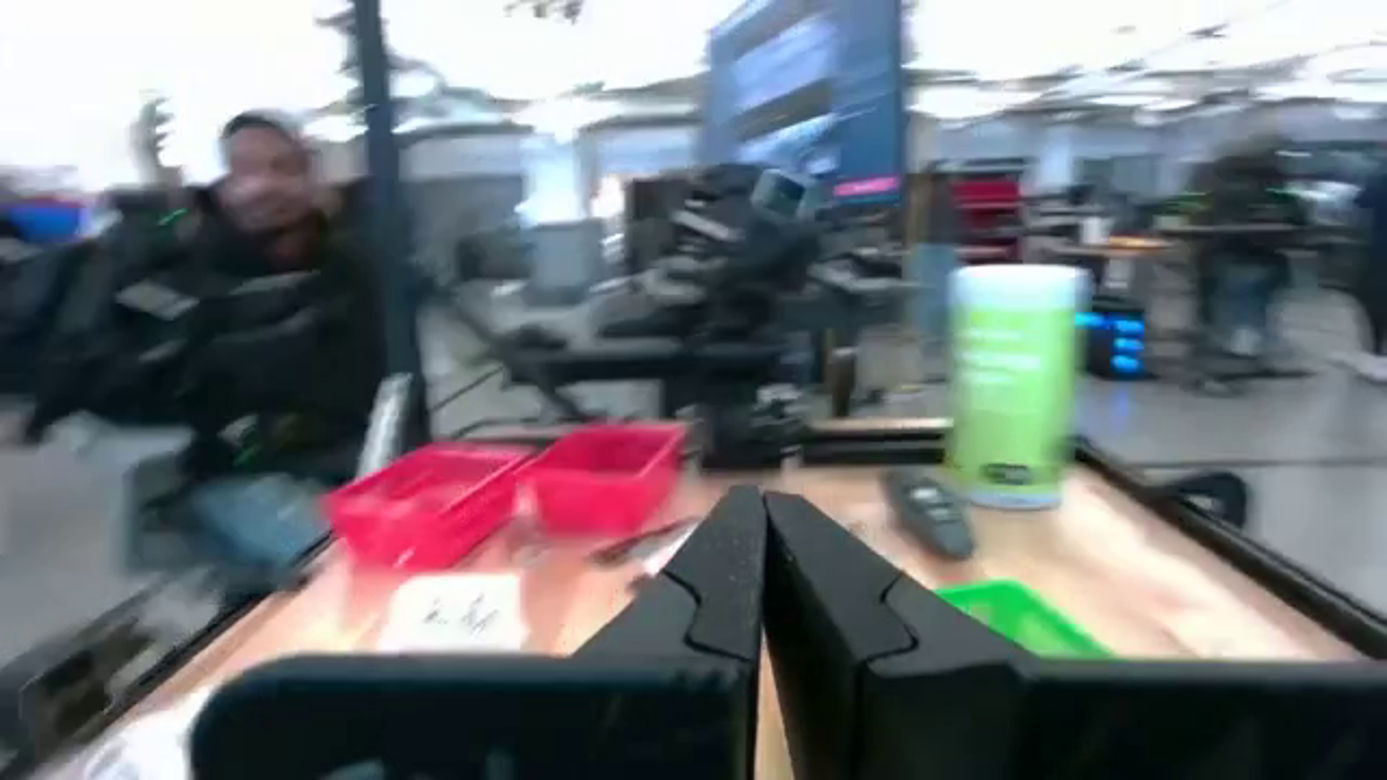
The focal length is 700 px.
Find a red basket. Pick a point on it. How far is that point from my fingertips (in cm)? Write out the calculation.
Where the fingertips would meet: pixel (762, 513), depth ≈ 10.9 cm
Red basket: pixel (445, 521), depth ≈ 54.6 cm
Ahead = object depth − fingertip depth = 54.6 − 10.9 = 43.7 cm
Right of the fingertips ≈ -20.4 cm
Down from the fingertips ≈ 8.0 cm
Straight-line distance = √(ahead² + right² + down²) = √(43.7² + (-20.4)² + 8.0²) = 48.9 cm
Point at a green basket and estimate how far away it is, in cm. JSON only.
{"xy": [1000, 603], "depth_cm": 39.5}
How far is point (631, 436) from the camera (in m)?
0.72
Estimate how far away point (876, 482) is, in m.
0.71
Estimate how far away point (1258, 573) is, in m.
0.50
